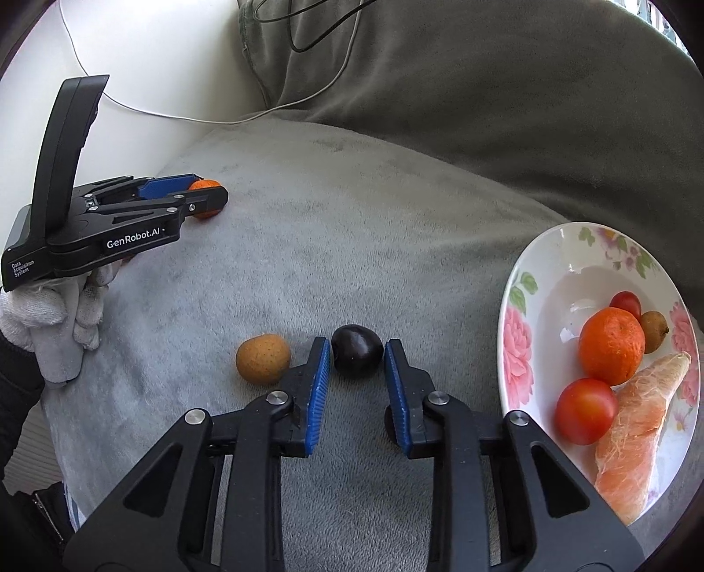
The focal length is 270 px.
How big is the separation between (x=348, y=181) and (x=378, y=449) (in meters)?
0.18

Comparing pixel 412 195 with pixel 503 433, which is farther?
pixel 412 195

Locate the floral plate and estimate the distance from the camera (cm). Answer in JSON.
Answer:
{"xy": [528, 308], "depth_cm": 10.8}

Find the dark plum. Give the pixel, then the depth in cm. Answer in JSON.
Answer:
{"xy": [356, 352], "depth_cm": 11.3}

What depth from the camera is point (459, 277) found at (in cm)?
14.6

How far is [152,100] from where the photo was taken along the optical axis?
219mm

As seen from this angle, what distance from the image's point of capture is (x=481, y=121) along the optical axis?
0.617 feet

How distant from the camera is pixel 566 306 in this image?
0.12 metres

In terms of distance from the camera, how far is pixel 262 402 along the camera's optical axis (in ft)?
0.24

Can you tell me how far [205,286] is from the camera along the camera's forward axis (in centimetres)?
16.3

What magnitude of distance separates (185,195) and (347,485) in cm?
19.7

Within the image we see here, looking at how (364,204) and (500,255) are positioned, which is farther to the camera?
(364,204)

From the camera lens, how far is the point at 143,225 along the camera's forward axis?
0.11 m

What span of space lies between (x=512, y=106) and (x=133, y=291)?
342 mm

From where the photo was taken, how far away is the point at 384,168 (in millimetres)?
208

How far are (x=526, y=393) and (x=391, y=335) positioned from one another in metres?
0.07

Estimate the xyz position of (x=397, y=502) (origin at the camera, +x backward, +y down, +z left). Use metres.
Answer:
(-0.086, 0.097, -0.019)

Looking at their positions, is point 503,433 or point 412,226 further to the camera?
point 412,226

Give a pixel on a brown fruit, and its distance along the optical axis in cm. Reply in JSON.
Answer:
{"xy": [263, 357], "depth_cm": 11.4}

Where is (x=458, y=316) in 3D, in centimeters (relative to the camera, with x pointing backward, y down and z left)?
(-13.4, 2.0, -5.5)
